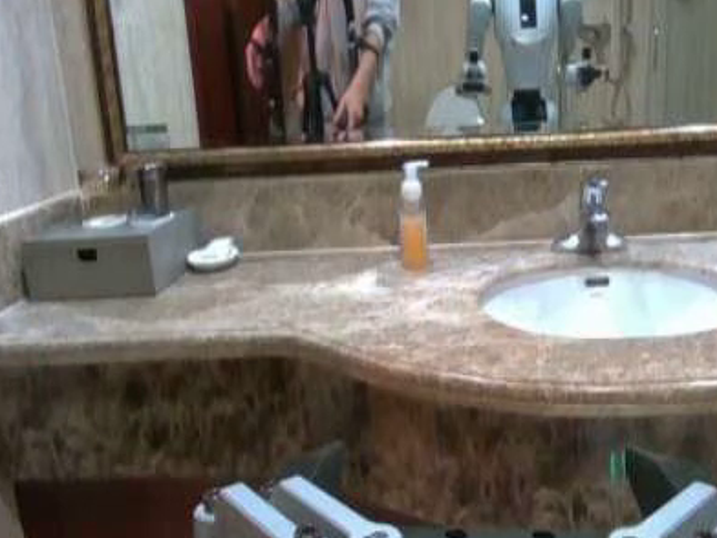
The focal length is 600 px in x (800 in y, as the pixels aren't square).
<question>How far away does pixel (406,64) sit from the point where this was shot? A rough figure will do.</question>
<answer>It's 335 centimeters away.</answer>
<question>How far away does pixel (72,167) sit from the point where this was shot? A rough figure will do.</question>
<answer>It's 142 centimeters away.</answer>
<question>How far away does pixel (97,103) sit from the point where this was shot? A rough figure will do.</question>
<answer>It's 137 centimeters away.</answer>
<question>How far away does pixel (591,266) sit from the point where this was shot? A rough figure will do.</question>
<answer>It's 113 centimeters away.</answer>
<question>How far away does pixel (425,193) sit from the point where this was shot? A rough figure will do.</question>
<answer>It's 127 centimeters away.</answer>
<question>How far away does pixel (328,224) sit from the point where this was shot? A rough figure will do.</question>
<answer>It's 132 centimeters away.</answer>
